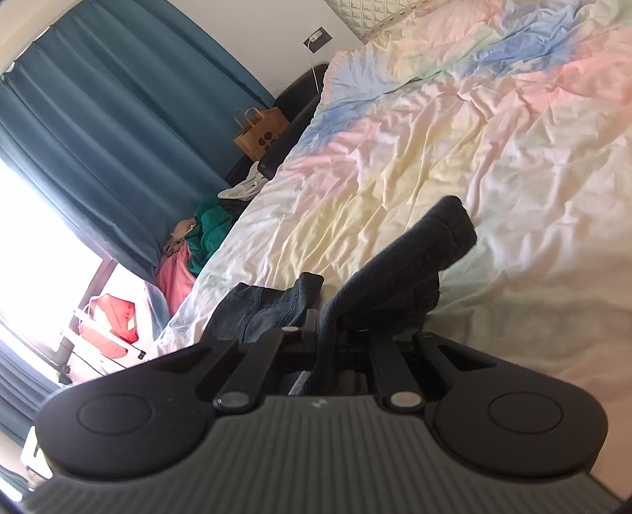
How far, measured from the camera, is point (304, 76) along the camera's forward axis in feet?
4.826

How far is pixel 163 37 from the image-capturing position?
4.567 ft

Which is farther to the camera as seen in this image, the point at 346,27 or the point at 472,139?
the point at 346,27

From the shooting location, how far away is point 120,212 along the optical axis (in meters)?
1.332

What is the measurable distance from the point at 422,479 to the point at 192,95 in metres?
2.027

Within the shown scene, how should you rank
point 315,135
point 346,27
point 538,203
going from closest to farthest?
point 538,203, point 315,135, point 346,27

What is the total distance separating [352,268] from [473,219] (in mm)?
163

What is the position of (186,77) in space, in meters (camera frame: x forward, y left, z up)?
(1.541, 0.881, 1.094)

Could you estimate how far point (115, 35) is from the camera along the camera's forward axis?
118.7cm

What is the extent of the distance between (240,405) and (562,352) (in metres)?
0.196

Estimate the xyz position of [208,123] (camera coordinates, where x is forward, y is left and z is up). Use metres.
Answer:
(1.659, 0.716, 0.777)

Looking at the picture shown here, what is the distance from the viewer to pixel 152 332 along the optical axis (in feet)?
4.204

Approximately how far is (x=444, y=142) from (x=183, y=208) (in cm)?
157.1

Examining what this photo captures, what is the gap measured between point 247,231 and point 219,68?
163.1cm

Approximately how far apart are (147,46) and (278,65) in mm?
925

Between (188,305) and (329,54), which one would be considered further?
(329,54)

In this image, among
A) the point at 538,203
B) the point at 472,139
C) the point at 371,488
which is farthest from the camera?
the point at 472,139

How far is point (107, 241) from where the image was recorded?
3.976ft

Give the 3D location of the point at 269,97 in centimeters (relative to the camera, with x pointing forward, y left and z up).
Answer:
(186.8, 36.7, 103.9)

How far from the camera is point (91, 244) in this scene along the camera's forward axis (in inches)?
56.44

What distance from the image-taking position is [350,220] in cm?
44.0

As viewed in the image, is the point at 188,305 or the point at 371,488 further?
the point at 188,305

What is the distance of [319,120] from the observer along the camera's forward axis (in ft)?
2.839
